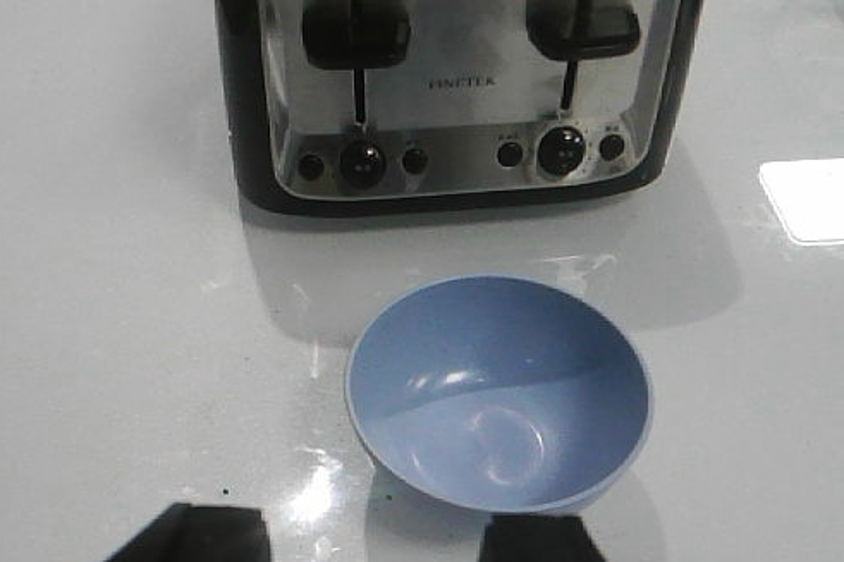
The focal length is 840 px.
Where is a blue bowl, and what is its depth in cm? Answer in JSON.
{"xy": [499, 394], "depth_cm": 42.9}
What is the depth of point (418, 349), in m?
0.421
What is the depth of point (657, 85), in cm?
46.7
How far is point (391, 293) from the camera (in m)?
0.487
